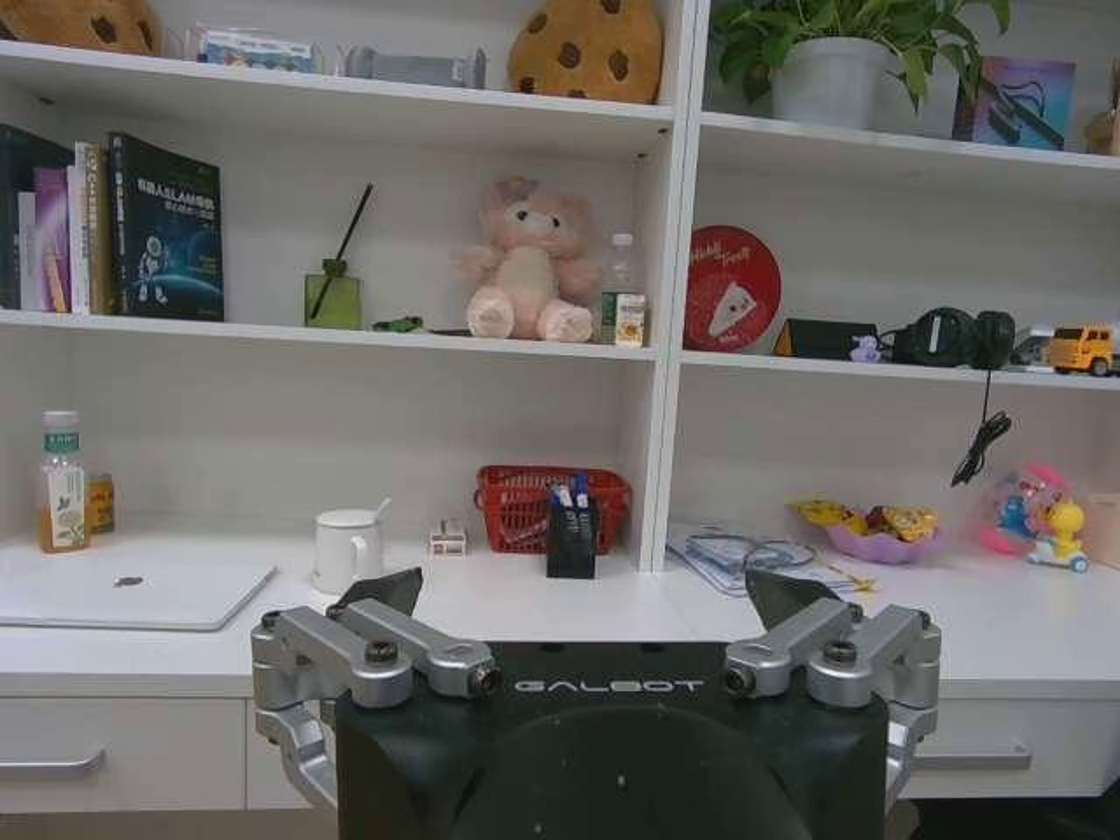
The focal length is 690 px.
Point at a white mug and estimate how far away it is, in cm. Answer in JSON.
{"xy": [345, 552], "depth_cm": 88.4}
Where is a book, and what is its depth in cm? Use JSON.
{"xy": [165, 230], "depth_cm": 103.5}
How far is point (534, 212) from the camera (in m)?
1.110
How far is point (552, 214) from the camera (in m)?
1.116
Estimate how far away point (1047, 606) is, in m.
1.023
